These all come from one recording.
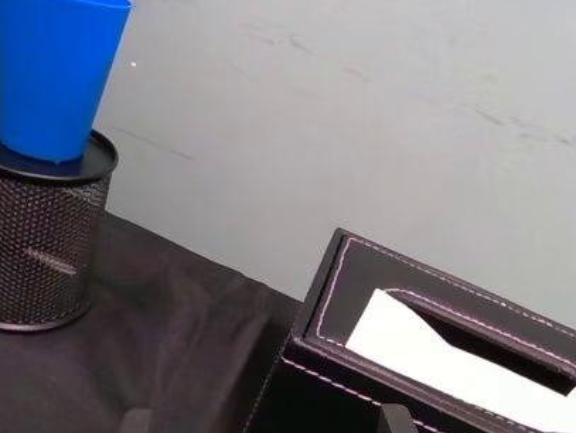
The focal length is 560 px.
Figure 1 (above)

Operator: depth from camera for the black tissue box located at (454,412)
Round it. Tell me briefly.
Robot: Maybe 21cm.
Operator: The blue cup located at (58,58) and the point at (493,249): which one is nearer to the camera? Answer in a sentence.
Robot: The blue cup located at (58,58) is nearer the lens.
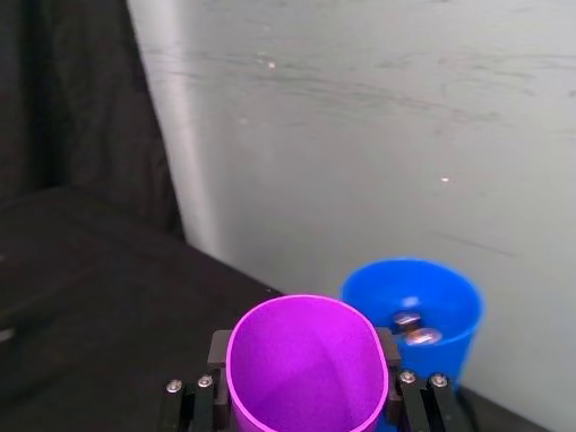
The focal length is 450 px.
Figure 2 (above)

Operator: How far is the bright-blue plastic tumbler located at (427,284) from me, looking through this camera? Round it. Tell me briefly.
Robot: Close to 24cm.
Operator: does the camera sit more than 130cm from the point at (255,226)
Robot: No.
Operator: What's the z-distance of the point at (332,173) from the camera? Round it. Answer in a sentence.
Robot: The depth is 77cm.
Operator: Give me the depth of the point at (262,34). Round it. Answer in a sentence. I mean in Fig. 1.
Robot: It's roughly 66cm from the lens.
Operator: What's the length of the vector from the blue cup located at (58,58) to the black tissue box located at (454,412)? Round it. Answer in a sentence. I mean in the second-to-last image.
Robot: The distance is about 22cm.
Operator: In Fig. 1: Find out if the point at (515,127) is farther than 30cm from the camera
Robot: Yes.
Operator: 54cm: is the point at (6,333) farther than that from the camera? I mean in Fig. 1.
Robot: No.
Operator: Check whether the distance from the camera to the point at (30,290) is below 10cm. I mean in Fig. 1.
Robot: No.
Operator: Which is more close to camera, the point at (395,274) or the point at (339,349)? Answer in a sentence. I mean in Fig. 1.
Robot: The nearer one is the point at (339,349).
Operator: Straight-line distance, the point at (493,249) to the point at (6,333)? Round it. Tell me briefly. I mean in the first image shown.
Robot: Roughly 58cm in a straight line.
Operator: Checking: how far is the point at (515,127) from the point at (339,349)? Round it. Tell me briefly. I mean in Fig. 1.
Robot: approx 51cm
